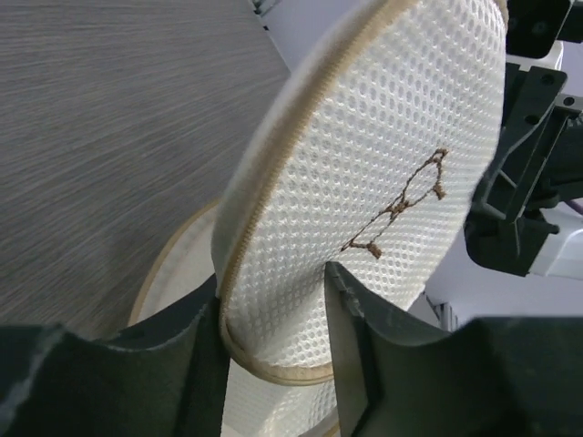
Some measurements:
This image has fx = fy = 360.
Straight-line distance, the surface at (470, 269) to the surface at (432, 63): 75cm.
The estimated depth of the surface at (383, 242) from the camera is 15cm.
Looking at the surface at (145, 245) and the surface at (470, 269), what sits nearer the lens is the surface at (145, 245).
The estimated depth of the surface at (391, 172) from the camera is 13cm.
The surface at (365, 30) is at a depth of 9cm.
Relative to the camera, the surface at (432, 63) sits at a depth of 11cm.
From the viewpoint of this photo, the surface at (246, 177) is 10cm away.
